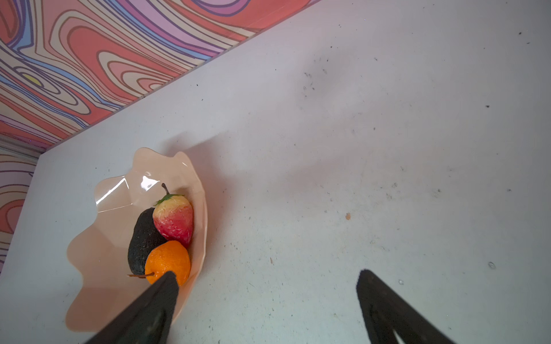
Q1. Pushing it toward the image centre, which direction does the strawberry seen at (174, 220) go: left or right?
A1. Right

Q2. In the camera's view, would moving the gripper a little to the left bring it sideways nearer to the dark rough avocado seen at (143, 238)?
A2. Yes

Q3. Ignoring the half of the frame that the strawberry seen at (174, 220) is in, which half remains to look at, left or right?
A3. Right

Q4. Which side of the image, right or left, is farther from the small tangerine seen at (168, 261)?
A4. Right

